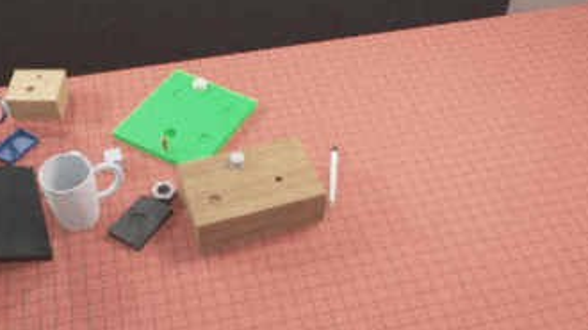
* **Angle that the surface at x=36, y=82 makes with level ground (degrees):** 2
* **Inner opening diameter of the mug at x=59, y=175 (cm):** 6.9
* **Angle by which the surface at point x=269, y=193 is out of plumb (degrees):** 90
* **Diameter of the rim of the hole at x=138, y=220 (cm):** 2.8
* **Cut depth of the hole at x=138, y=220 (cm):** 0.5
